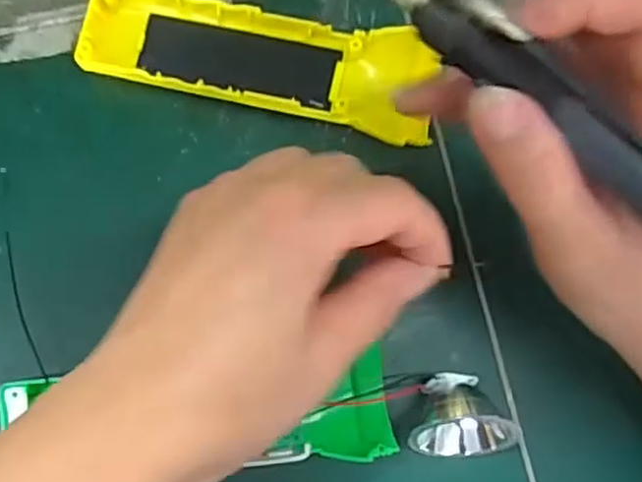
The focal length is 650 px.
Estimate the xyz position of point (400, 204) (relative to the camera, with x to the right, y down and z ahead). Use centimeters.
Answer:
(2.4, -1.1, 20.5)

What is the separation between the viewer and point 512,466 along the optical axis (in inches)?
11.66

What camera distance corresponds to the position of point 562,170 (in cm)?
20.5

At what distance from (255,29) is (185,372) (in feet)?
0.605

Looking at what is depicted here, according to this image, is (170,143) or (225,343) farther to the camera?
(170,143)

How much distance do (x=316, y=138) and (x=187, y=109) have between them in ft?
0.203

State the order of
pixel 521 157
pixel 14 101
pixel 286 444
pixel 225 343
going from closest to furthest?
pixel 225 343 → pixel 521 157 → pixel 286 444 → pixel 14 101

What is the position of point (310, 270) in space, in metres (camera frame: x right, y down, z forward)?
(-0.003, 0.008, 0.177)

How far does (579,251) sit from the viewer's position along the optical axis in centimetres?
21.6

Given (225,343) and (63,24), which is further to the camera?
(63,24)

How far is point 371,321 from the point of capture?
21.2 centimetres

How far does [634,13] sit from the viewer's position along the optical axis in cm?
18.7

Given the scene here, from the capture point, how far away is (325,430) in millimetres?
281

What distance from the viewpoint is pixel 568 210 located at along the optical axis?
21.0 centimetres

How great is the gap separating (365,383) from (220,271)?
0.134 meters

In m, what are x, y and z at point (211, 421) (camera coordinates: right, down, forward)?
(-0.030, 0.049, 0.170)

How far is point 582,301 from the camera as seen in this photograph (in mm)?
238

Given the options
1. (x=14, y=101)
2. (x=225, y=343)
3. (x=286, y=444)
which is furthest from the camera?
(x=14, y=101)

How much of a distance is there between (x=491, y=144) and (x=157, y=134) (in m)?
0.160

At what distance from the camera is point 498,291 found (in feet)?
1.014

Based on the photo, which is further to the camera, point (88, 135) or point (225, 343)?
point (88, 135)

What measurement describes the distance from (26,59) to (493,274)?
0.790 feet

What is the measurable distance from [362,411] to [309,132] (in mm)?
129
